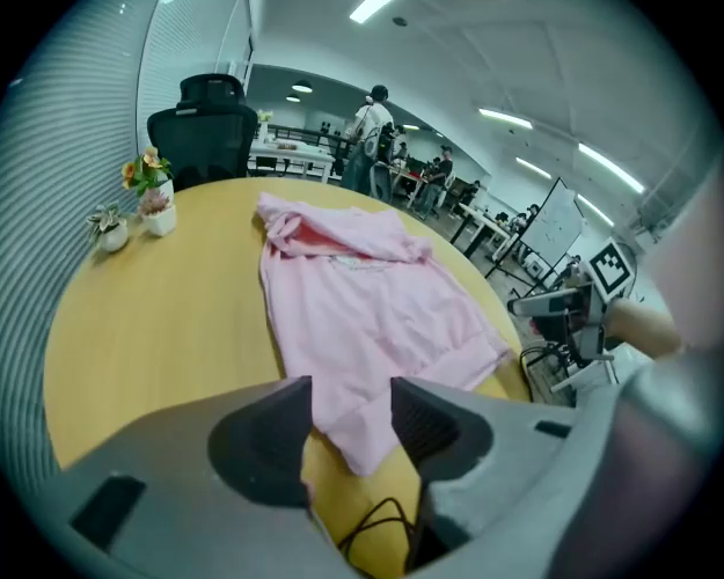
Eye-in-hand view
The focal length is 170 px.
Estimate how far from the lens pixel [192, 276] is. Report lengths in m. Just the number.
0.180
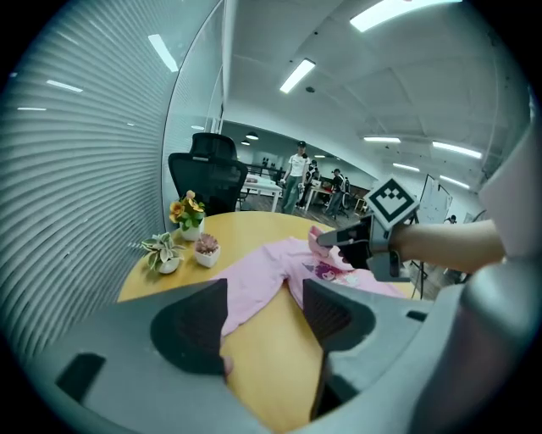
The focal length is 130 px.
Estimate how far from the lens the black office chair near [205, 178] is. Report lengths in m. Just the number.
0.718
